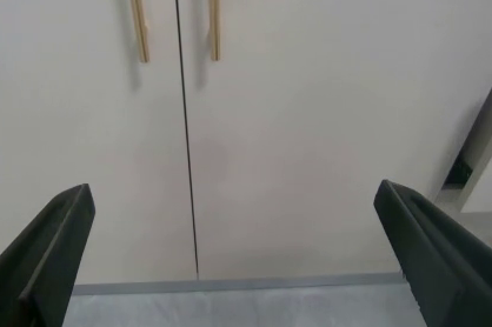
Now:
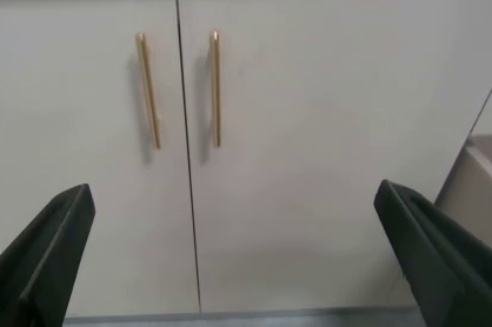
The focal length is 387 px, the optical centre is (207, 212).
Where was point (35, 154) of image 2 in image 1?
[4, 76]
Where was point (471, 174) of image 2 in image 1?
out of view
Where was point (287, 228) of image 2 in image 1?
[295, 176]
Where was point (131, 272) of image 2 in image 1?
[119, 230]
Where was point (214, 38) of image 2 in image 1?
out of view
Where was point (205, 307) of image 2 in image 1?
[203, 275]
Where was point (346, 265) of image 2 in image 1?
[360, 222]
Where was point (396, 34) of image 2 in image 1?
out of view
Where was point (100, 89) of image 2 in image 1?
out of view
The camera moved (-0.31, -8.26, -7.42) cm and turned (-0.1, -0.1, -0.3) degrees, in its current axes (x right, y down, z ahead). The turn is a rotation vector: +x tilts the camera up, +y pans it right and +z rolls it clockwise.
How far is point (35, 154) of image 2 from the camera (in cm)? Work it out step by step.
Same point in image 1: (4, 76)
Lens distortion: small
With the camera's turn undone = (4, 76) rotated by (0.1, 0.1, 0.3) degrees = (5, 74)
Disparity in y = 74 − 154 = -80 px
Pixels from centre = 74 − 212 = -138 px
Depth = (focal length × move down − pixels from centre × move ahead) / disparity = (387 × (-8.26) − (-138) × (-7.42)) / (-80) = (-3196.62 − 1023.96) / (-80) = -4220.58 / (-80) = 52.8 cm
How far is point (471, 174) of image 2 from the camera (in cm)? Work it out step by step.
Same point in image 1: out of view, so can't triangulate
Depth by eye ≈ 56.8 cm
